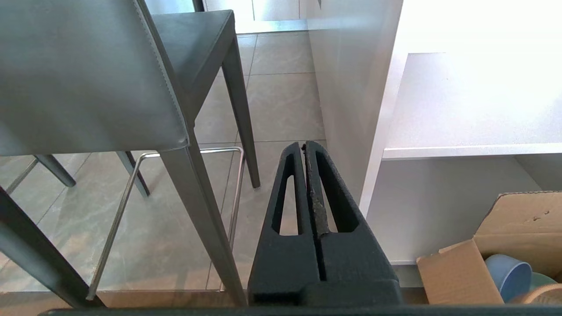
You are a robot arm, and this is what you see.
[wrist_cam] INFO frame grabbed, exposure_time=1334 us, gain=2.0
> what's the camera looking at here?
A black gripper pointing down between a grey metal chair and a white shelf unit, over a tiled floor, with an open box of crockery at the lower right.
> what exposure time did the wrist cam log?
1334 us
> Do you think the point at x=364, y=45 or the point at x=449, y=252 is closer to the camera? Tell me briefly.
It looks like the point at x=364, y=45 is nearer.
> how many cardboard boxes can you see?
There's one cardboard box.
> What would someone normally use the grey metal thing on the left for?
Sitting on.
